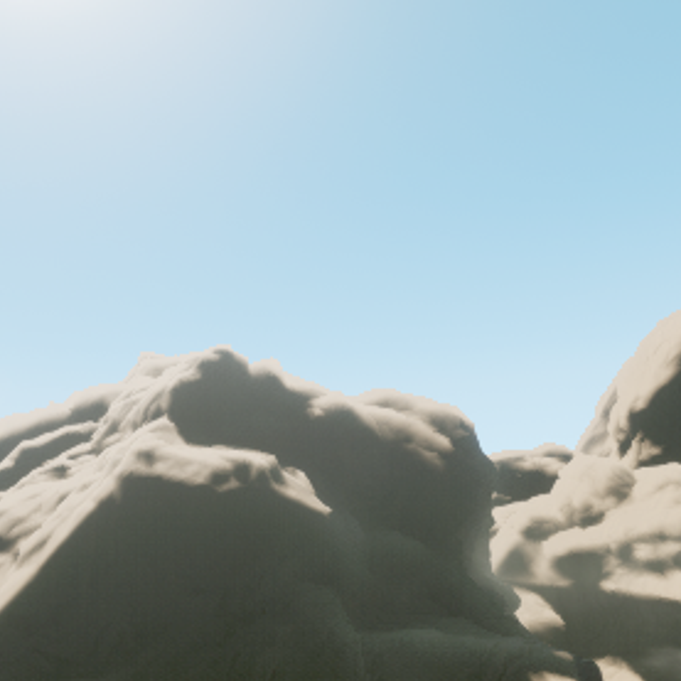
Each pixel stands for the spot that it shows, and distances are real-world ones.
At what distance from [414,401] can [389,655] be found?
32.9 meters

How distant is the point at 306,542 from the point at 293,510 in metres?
2.25

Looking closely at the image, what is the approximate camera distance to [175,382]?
59842mm

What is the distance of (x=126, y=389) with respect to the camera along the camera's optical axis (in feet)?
237

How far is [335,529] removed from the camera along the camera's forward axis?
172 ft

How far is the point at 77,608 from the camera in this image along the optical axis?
43538mm

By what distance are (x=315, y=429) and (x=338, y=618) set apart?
22131 mm

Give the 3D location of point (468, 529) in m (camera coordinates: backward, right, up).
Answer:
(-66.01, 11.13, -16.98)

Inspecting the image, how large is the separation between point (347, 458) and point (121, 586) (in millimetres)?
25934

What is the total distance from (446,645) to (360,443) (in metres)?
21.2

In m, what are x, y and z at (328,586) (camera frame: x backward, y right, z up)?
(-48.36, -0.73, -16.05)

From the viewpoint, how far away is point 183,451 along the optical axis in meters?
51.3

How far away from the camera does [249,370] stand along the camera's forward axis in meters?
68.1

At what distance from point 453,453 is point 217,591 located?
3126 centimetres

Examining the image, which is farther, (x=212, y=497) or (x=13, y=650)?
(x=212, y=497)

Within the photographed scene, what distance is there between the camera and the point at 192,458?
1975 inches

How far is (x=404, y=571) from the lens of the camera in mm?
57372

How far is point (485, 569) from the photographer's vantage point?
6762 cm

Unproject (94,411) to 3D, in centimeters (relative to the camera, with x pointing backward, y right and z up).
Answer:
(-7042, -2169, -712)

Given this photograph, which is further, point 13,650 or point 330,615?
point 330,615
